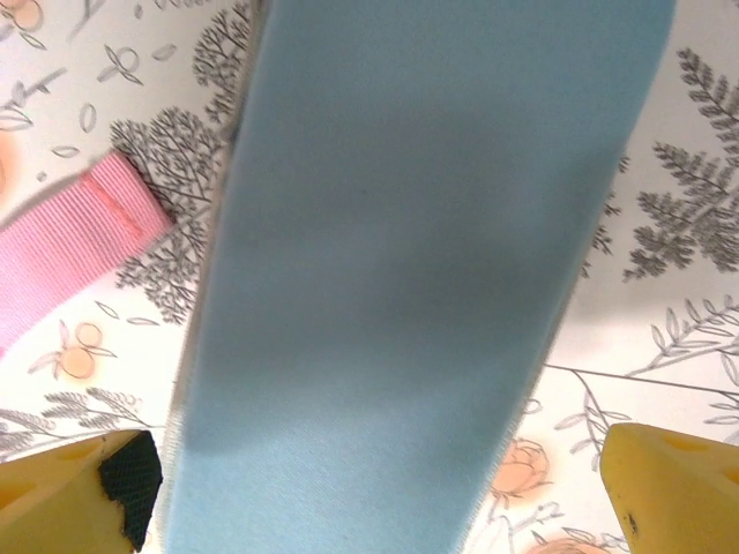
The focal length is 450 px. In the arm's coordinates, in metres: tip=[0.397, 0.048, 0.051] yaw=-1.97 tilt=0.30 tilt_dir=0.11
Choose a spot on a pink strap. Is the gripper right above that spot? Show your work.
Pink strap: at (104, 219)
Spot straight below the gripper: (393, 387)
Gap right in the image ≈ -0.084 m
Gap up in the image ≈ 0.046 m
Image right, in the arm's axes = (cos(yaw), sin(yaw)) = (cos(-1.97), sin(-1.97)) = (-0.389, -0.921)
Image up, in the arm's axes = (-sin(yaw), cos(yaw)) = (0.921, -0.389)
Move = gap right × image right + gap up × image up = -0.084 × (-0.389, -0.921) + 0.046 × (0.921, -0.389) = (0.075, 0.059) m
Goal = tip + move = (0.397, 0.048) + (0.075, 0.059) = (0.472, 0.107) m
Distance to move = √(0.075² + 0.059²) = 0.095 m
Lined up (within 0.02 m)? 0.095 ≥ 0.02, so no
